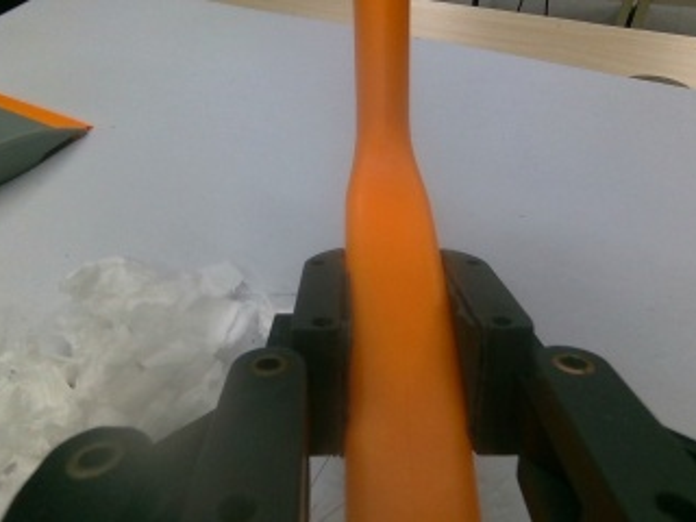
point (x=403, y=251) depth	3.5 inches
point (x=653, y=325) depth from viewpoint	6.9 inches
viewer distance to point (x=466, y=403)	3.0 inches
camera range to point (x=105, y=164)	10.9 inches
point (x=501, y=79) depth (from camera)	11.2 inches
range to point (x=309, y=48)	13.2 inches
